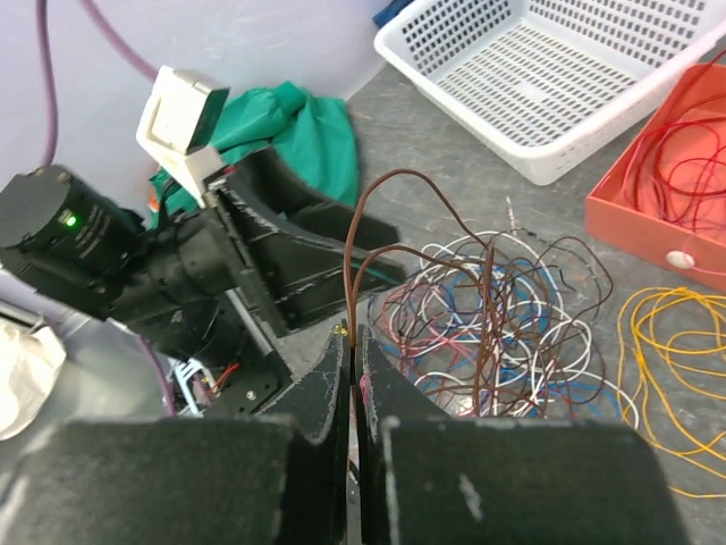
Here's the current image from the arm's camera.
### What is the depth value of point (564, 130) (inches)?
Approximately 21.1 in

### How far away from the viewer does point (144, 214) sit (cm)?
Approximately 74.2 cm

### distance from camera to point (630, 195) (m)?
Approximately 0.470 m

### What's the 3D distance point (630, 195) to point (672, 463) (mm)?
Approximately 266 mm

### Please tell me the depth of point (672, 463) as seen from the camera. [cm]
Approximately 35.0 cm

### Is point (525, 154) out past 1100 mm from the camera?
No

